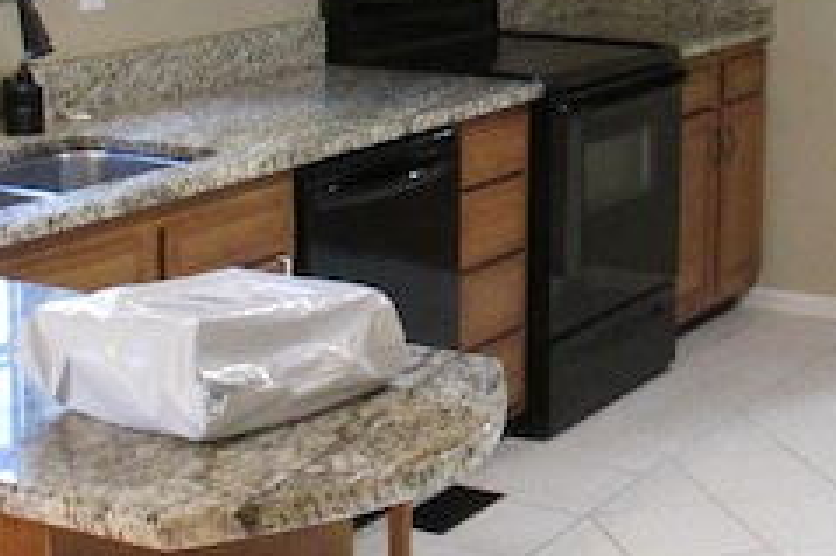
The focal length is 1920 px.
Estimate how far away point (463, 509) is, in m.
4.172
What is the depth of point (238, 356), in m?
1.856
